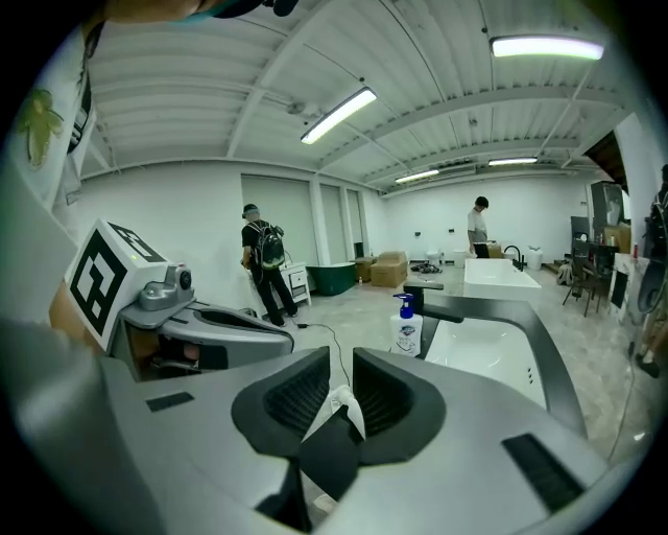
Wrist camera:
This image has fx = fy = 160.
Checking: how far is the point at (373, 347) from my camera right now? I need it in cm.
154.9
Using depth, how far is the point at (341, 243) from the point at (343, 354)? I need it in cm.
326.1
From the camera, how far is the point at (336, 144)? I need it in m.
2.581
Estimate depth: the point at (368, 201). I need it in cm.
472.8
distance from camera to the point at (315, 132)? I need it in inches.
68.1
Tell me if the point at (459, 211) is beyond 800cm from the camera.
nope
